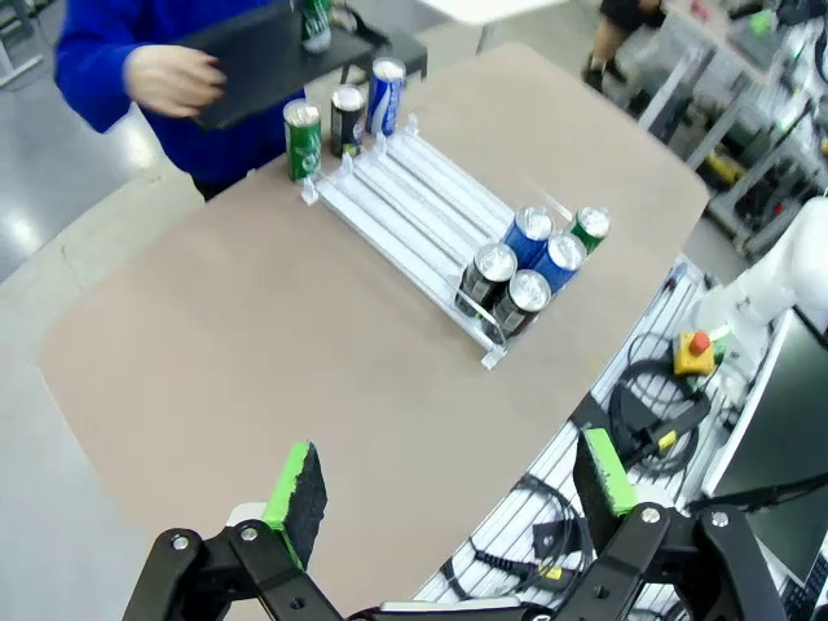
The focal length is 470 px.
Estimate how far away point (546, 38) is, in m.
2.657
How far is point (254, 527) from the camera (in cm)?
9.8
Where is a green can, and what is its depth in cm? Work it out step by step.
Position in the image: (590, 225)
Edge pixels: (577, 212), (604, 239)
Span in pixels = sqrt((604 - 577)^2 + (239 - 212)^2) = 38 px
Actual span: about 4.9 cm
Depth = focal length * actual span / span in pixels = 470 * 4.9 / 38 = 60.6 cm
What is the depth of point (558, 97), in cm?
90.8
